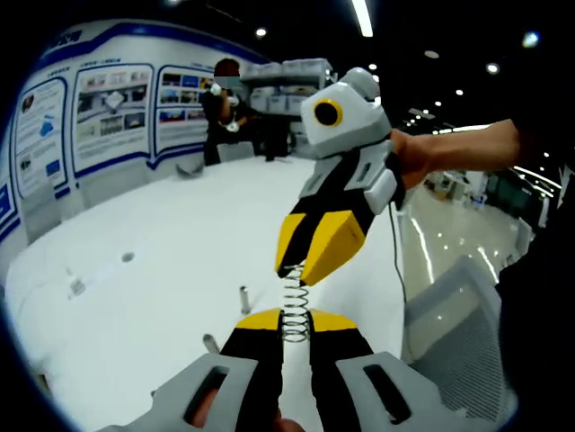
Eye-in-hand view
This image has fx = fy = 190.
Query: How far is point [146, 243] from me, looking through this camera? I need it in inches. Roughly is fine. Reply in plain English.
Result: Point [146, 243] has a depth from the camera of 16 in.
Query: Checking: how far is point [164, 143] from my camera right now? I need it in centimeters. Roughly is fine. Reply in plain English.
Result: Seen from the camera, point [164, 143] lies at a depth of 174 cm.
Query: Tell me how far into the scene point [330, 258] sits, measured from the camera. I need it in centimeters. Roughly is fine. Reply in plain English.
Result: Point [330, 258] appears at a camera distance of 11 cm.
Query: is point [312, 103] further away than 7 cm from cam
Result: yes
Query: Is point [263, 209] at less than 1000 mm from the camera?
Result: yes
